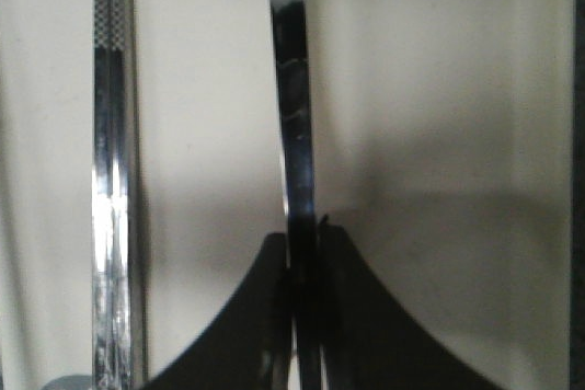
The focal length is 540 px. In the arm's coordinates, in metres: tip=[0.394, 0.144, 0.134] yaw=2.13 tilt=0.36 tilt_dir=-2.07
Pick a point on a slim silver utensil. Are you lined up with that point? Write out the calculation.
Slim silver utensil: pixel (118, 317)
Going straight down, the gripper lands at: (320, 254)
Gap right in the picture ≈ -0.052 m
Gap up in the picture ≈ -0.017 m
Picture right, in the arm's axes = (cos(yaw), sin(yaw)) = (cos(2.13), sin(2.13)) = (-0.531, 0.848)
Picture up, in the arm's axes = (-sin(yaw), cos(yaw)) = (-0.848, -0.531)
Move = gap right · picture right + gap up · picture up = -0.052 · (-0.531, 0.848) + (-0.017) · (-0.848, -0.531) = (0.042, -0.035) m
New position = tip + move = (0.394, 0.144) + (0.042, -0.035) = (0.436, 0.109) m
Length of the move = √(0.042² + (-0.035)²) = 0.055 m
Lined up (within 0.02 m)? 0.055 ≥ 0.02, so no
